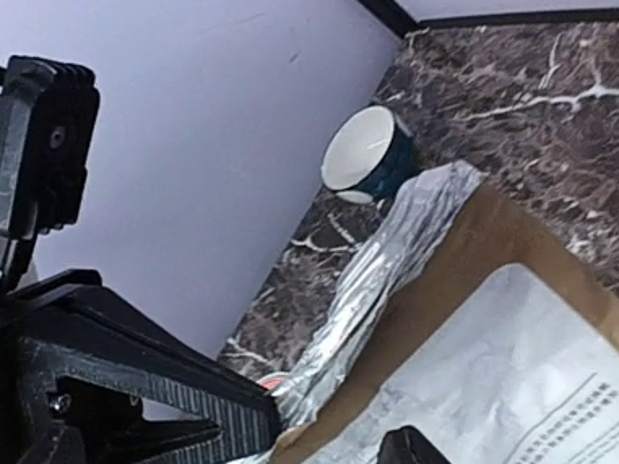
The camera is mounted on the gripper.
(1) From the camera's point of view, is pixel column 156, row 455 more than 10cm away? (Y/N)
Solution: Y
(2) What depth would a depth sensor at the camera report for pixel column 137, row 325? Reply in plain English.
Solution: It's roughly 16.9cm from the lens.
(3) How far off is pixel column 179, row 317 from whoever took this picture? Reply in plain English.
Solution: I'd say 75.5cm.
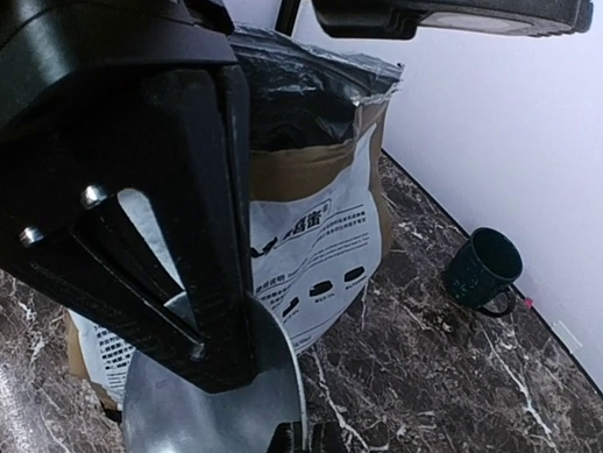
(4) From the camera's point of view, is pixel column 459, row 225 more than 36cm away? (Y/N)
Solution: Y
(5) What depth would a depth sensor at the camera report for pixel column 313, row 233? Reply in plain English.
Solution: It's roughly 21.6cm from the lens.
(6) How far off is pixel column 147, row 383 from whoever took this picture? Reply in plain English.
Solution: I'd say 14.4cm.
